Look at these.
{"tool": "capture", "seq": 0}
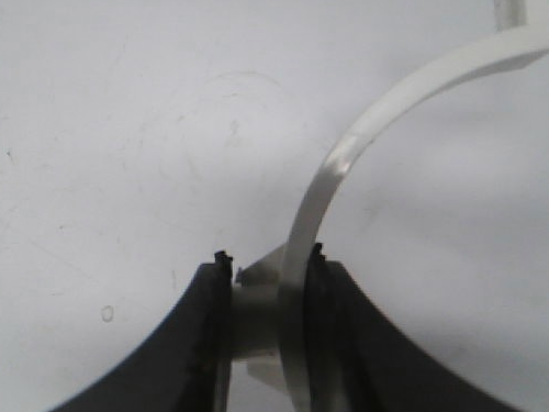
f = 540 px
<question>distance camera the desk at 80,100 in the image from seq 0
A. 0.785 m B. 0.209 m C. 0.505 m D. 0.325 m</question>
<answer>B.</answer>
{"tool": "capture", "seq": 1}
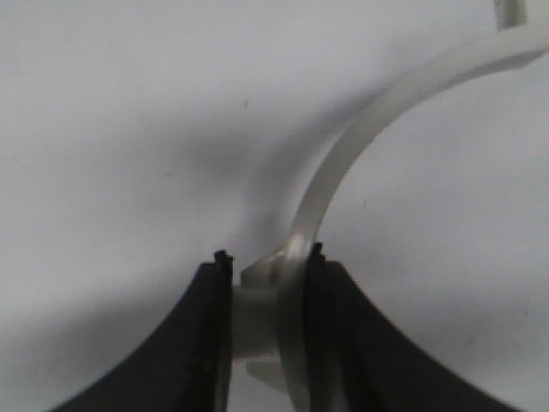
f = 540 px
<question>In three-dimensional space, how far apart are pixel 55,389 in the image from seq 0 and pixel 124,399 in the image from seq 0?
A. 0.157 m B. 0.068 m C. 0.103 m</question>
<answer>A.</answer>
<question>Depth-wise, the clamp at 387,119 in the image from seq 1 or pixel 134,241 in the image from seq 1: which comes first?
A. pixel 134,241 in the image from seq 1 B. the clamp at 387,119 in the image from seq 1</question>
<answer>B.</answer>
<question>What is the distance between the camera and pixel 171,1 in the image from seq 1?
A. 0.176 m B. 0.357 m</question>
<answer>A.</answer>
